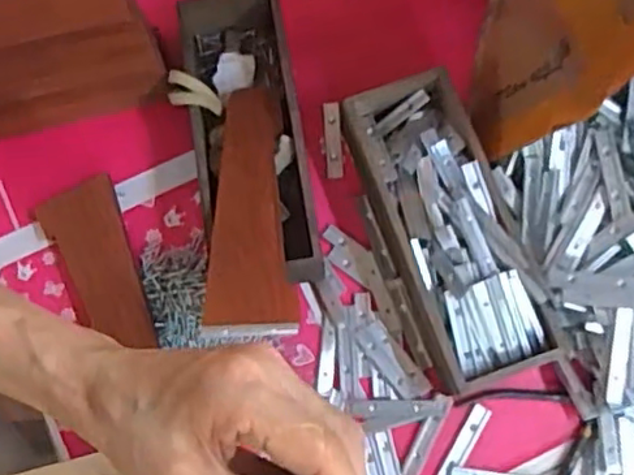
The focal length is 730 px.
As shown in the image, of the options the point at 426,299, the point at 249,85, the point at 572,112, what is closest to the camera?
the point at 572,112

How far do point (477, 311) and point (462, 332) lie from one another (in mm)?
22

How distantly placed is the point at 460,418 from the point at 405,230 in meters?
0.176

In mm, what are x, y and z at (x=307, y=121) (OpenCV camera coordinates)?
(-9, -115, 726)

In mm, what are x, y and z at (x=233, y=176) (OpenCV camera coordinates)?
(-77, -56, 666)

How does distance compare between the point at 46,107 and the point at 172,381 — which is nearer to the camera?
the point at 172,381

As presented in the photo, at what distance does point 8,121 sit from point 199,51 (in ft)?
0.678

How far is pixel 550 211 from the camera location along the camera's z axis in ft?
2.163

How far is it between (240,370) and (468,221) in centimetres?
42.7

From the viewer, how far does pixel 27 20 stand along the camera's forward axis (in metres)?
0.588

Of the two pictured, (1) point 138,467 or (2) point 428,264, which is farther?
(2) point 428,264

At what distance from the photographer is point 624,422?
65.3 cm

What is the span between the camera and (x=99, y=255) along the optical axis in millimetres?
682

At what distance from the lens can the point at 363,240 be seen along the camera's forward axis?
70.8 centimetres

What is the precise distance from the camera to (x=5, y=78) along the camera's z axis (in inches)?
24.60

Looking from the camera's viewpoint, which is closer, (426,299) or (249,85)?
(426,299)

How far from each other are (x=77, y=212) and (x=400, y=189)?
30.7cm

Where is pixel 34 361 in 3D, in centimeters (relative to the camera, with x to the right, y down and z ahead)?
(-10.7, 4.7, 26.9)

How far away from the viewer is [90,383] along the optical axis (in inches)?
10.31

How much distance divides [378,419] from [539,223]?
0.229 metres

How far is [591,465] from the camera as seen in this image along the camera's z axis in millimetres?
653

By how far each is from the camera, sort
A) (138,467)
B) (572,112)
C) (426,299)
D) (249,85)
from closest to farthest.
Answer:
(138,467) < (572,112) < (426,299) < (249,85)

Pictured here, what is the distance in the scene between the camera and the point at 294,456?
237mm
